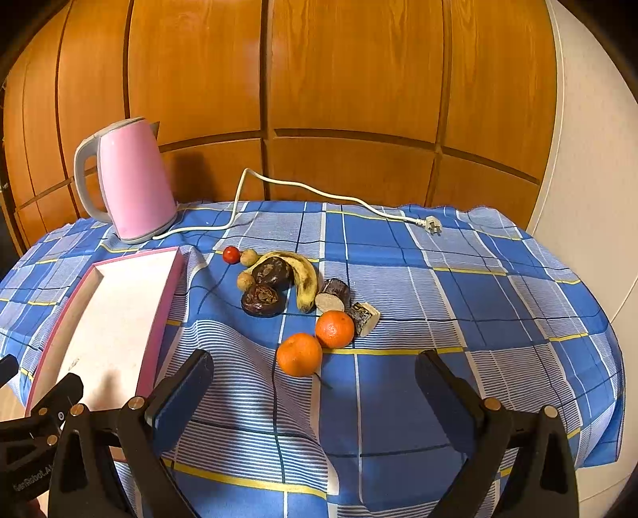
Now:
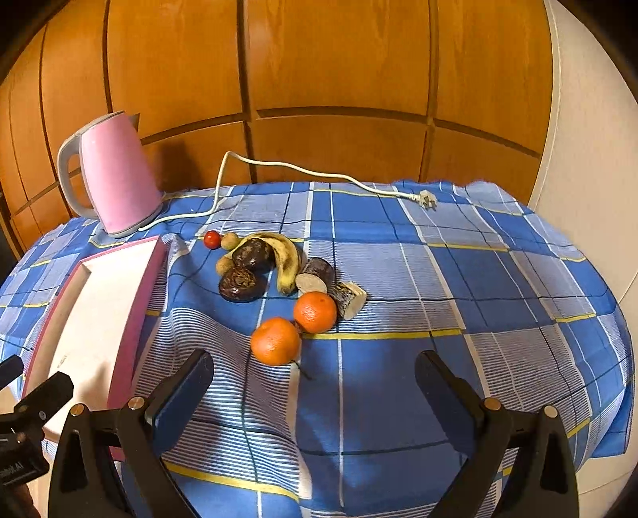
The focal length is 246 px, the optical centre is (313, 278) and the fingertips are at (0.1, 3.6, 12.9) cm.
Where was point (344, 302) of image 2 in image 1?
[362, 321]
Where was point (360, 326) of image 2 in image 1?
[373, 343]
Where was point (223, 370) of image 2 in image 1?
[250, 380]
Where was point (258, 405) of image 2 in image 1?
[287, 412]
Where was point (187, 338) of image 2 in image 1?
[212, 349]
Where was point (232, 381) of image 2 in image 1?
[259, 390]
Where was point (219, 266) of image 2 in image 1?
[240, 282]
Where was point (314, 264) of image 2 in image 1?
[333, 285]
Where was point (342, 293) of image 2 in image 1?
[360, 313]
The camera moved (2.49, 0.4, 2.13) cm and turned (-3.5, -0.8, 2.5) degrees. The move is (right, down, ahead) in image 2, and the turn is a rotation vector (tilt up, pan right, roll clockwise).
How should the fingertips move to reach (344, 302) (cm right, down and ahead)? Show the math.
Same point in image 1: (362, 321)
Lens distortion: small
Corrected for the turn = (362, 321) rotated by (3.5, 0.8, -2.5) degrees = (367, 304)
Disparity in x = 367 - 344 = 23 px
Pixels from centre = 367 - 313 = 54 px
Depth = (focal length × move right - pixels from centre × move ahead) / disparity = (246 × 2.49 - 54 × 2.13) / 23 = (612.54 - 115.02) / 23 = 497.52 / 23 = 21.6 cm
Right of the camera = (x - centre x) × depth / focal length = (344 - 313) × 21.6 / 246 = 2.7 cm
Down from the camera = (y - centre y) × depth / focal length = (302 - 278) × 21.6 / 246 = 2.1 cm
From the fingertips = (right, down, depth) - fingertips = (2.7, 2.1, 21.6) - (0.1, 3.6, 12.9) = (2.6, -1.5, 8.7) cm
Would the fingertips close on that exact spot? no
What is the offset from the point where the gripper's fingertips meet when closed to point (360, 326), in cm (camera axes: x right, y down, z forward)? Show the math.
Same point in image 1: (373, 343)
Lens distortion: too large to triangulate
Depth ≈ 23.1 cm
Right of the camera = (x - centre x) × depth / focal length = (360 - 313) × 23.1 / 246 = 4.4 cm
Down from the camera = (y - centre y) × depth / focal length = (326 - 278) × 23.1 / 246 = 4.5 cm
From the fingertips = (right, down, depth) - fingertips = (4.4, 4.5, 23.1) - (0.1, 3.6, 12.9) = (4.3, 0.9, 10.2) cm
Would the fingertips close on that exact spot? no
